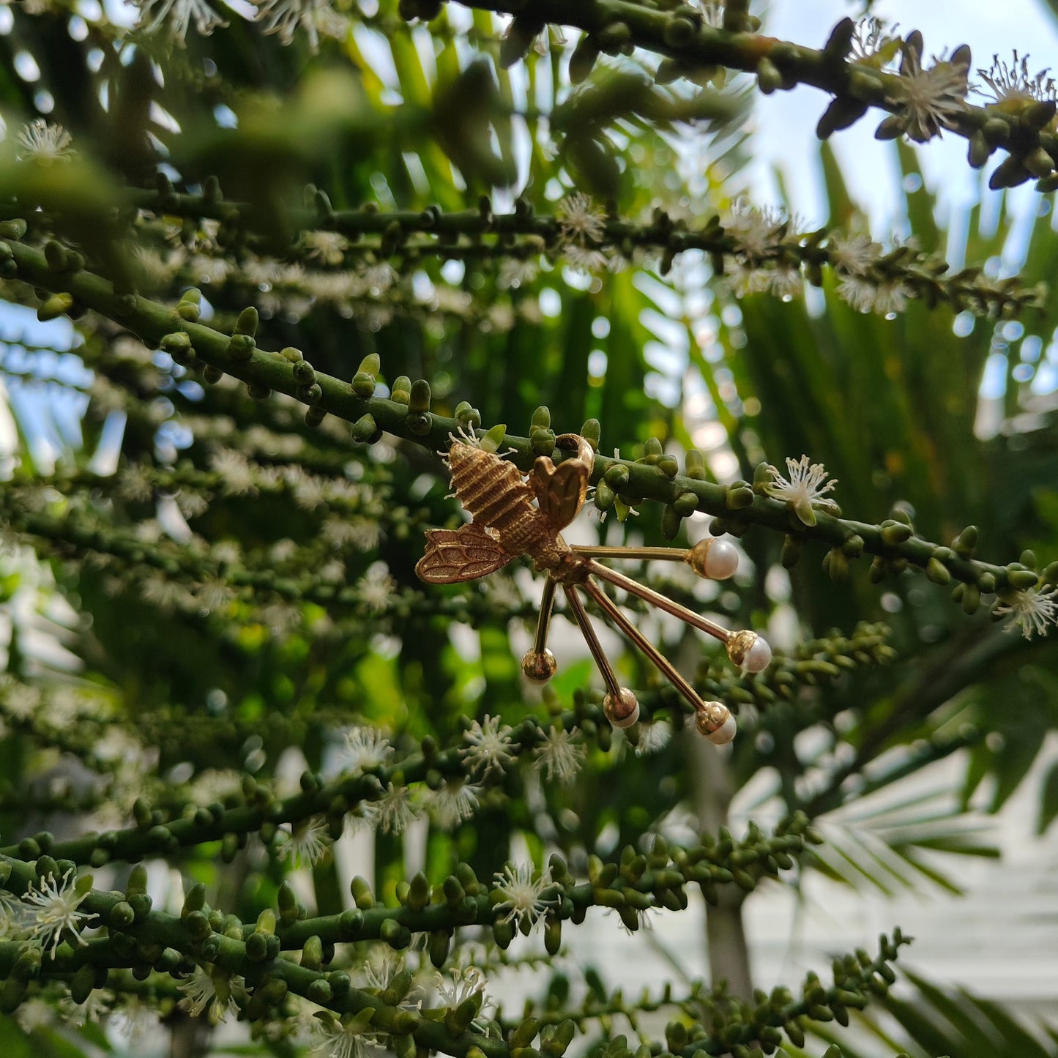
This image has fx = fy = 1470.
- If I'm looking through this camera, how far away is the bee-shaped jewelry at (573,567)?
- Depth: 20.8 centimeters.
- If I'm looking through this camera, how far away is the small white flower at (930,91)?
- Depth: 19.3 centimeters.
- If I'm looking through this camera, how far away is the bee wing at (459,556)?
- Depth: 21.1 centimeters.
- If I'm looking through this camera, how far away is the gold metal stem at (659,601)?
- Depth: 19.9 centimeters.
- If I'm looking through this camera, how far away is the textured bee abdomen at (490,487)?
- Depth: 19.5 centimeters.
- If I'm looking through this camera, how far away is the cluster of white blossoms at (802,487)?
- Depth: 19.2 centimeters.
